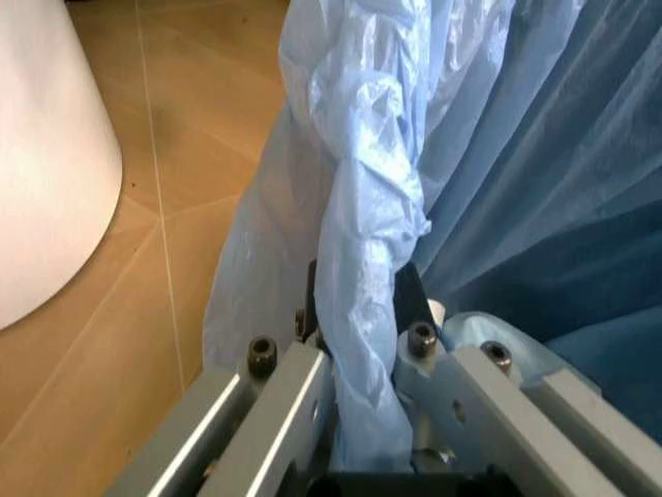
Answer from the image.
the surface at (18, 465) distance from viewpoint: 35.3cm
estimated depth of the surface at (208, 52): 64.4cm
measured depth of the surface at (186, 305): 44.4cm
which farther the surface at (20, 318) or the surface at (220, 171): the surface at (220, 171)
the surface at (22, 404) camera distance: 37.4cm
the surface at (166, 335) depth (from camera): 42.5cm
